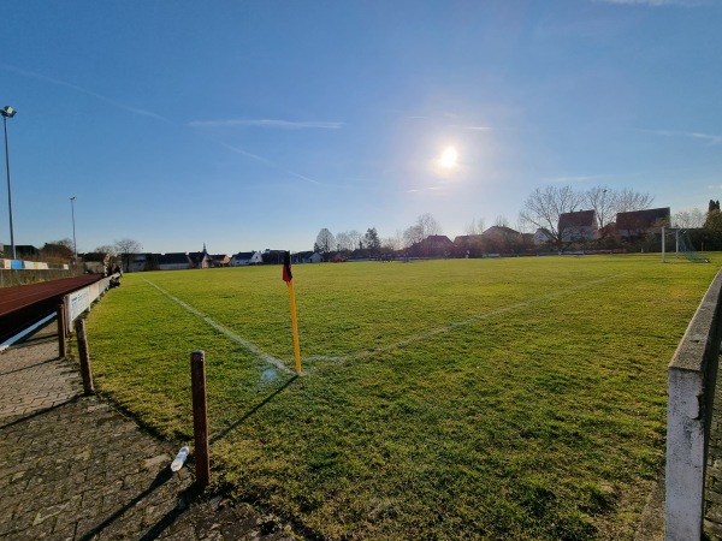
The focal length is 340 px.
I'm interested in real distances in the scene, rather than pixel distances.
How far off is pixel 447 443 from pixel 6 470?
4306 millimetres

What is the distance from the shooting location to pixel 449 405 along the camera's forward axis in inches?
163

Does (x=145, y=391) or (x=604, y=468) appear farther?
(x=145, y=391)

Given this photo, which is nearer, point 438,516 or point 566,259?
point 438,516

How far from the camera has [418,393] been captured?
454cm

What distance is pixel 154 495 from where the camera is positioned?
285cm

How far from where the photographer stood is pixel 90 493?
2.91 m

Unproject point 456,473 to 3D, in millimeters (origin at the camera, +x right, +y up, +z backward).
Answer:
(822, -1742, -2889)

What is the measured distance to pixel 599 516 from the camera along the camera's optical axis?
2385 mm

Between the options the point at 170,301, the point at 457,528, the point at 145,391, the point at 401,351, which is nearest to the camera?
the point at 457,528

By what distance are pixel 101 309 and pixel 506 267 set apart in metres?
29.0

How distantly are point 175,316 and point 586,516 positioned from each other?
12154 millimetres

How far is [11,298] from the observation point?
63.0ft

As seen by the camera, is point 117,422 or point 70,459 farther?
point 117,422

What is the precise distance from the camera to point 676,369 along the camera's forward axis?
5.07 ft

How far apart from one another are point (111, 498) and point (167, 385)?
262cm

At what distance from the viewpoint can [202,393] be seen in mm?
3021

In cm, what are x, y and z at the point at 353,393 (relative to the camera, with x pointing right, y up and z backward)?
(-11, -171, -465)

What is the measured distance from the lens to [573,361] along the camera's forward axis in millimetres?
5512

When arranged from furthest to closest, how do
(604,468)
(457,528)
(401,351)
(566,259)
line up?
(566,259), (401,351), (604,468), (457,528)

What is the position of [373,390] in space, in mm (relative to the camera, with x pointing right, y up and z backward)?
(178, -1683, -4727)

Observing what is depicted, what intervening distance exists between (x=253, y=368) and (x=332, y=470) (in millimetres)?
3321

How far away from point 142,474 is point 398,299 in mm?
10362
